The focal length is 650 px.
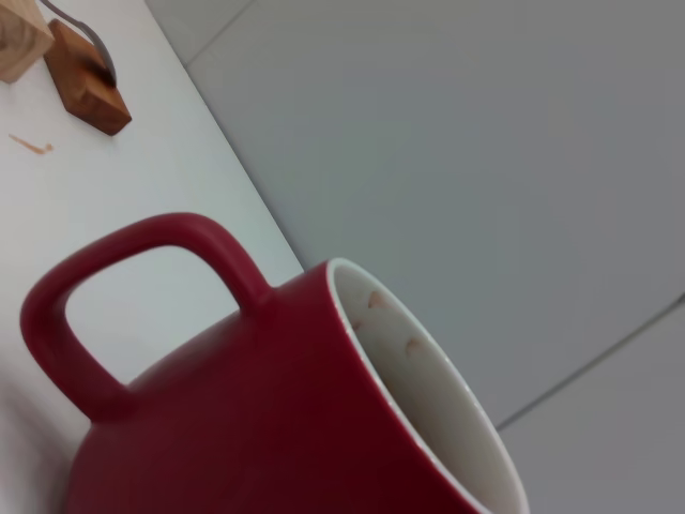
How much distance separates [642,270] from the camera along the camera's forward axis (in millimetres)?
388

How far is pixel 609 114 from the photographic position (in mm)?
407

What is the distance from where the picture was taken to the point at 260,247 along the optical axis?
0.43 metres

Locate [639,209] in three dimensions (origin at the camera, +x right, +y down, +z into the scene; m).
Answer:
(0.174, -0.030, 0.393)

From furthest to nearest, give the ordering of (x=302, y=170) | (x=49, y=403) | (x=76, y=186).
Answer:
1. (x=302, y=170)
2. (x=76, y=186)
3. (x=49, y=403)

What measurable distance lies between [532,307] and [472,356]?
0.05 metres

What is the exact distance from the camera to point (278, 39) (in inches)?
20.58

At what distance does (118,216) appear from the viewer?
11.45 inches

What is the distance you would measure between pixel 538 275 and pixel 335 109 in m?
0.20

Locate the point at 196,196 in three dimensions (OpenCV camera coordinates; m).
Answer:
(-0.093, -0.038, 0.392)

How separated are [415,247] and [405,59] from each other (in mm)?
139

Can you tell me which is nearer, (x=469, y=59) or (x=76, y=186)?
(x=76, y=186)

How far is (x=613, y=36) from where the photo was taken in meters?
0.41

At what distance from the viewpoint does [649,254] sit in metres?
0.39

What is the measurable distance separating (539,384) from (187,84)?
0.36 meters

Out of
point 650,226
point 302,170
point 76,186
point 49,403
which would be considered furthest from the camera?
point 302,170

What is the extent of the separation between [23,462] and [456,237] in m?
0.32

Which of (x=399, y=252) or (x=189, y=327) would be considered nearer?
(x=189, y=327)

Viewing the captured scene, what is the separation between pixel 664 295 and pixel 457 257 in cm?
12.6

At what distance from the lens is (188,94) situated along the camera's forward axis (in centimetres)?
52.0

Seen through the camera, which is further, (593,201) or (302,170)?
(302,170)

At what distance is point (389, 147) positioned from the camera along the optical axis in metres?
0.47

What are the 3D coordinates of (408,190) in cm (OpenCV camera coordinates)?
(4.2, -4.9, 45.9)
